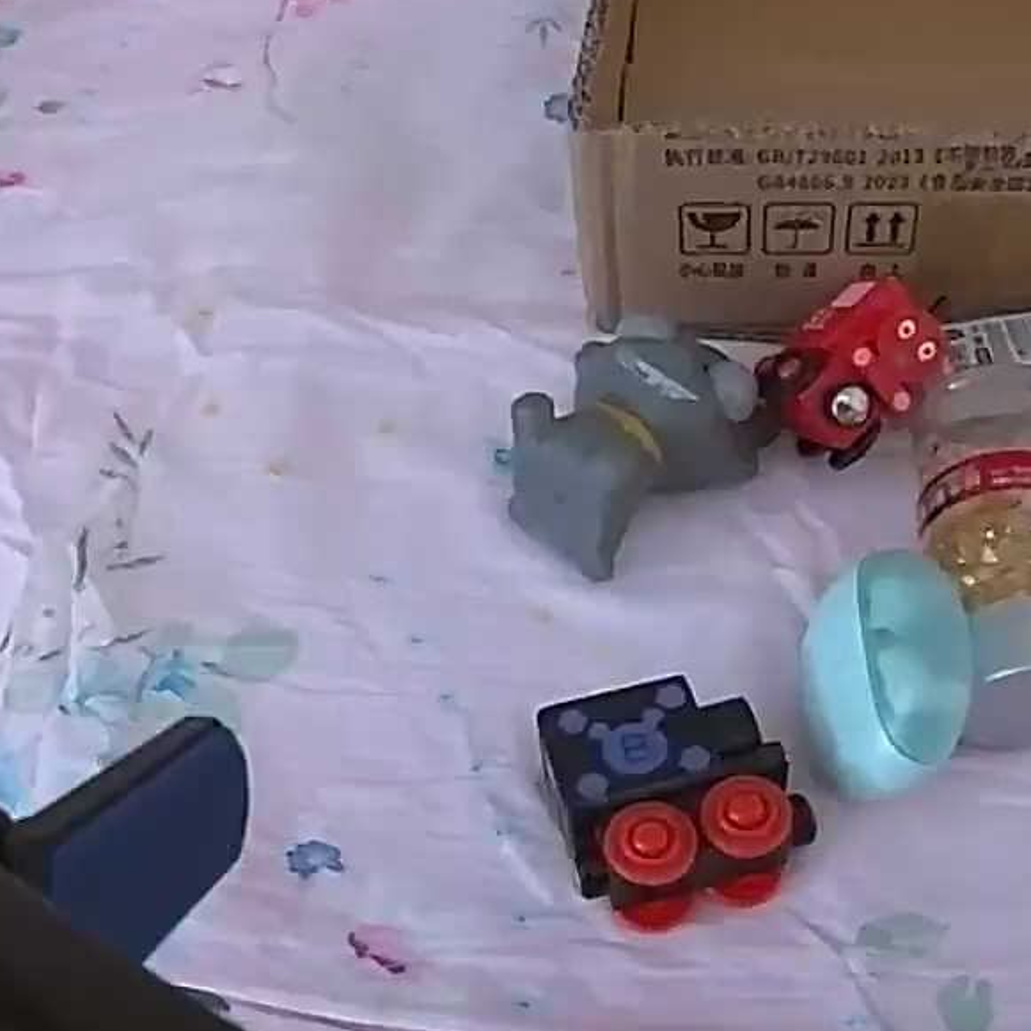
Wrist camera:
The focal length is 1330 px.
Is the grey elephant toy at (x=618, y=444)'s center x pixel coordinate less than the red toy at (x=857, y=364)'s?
Yes.
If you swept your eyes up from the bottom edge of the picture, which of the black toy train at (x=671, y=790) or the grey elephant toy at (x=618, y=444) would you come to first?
The black toy train.
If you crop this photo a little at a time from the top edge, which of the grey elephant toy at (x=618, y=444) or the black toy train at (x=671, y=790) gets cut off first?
The grey elephant toy.
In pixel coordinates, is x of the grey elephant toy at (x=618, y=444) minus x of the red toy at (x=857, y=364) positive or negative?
Negative.
